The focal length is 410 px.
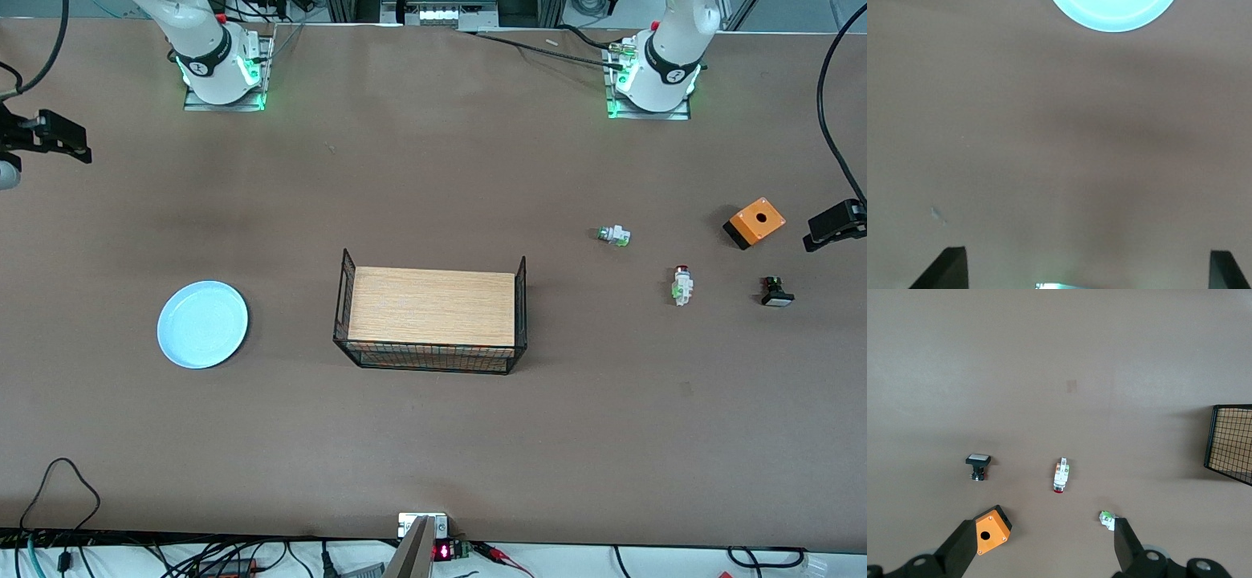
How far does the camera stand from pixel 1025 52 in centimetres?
57.3

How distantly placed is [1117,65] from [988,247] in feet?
1.235

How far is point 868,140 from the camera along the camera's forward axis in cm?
67.2

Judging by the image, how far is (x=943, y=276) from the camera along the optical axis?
140 mm

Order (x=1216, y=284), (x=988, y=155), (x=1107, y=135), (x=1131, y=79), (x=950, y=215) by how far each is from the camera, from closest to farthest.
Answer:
(x=1216, y=284) < (x=1131, y=79) < (x=1107, y=135) < (x=988, y=155) < (x=950, y=215)

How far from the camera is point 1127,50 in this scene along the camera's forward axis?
54.7cm

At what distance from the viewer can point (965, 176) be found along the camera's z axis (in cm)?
67.1

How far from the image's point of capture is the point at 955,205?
696mm

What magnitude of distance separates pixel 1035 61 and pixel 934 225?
1.085 ft

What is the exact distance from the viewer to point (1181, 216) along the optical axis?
639 mm

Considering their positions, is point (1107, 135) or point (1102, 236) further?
point (1102, 236)

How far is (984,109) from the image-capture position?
2.029ft

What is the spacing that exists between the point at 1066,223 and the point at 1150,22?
1.118 ft

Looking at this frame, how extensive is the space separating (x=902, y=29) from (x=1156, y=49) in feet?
1.149

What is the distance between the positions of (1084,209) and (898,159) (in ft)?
0.975

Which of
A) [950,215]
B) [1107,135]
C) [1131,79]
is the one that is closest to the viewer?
[1131,79]

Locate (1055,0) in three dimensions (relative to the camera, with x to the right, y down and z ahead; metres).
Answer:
(-0.005, -0.185, 0.523)

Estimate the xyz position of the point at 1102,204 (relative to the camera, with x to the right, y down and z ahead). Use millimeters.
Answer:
(69, 93, 652)

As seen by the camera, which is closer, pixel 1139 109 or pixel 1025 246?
pixel 1139 109

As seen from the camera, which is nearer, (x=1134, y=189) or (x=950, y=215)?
(x=1134, y=189)

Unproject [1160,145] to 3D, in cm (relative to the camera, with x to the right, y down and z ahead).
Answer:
(14.8, 0.2, 59.6)

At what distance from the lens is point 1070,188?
2.129 feet
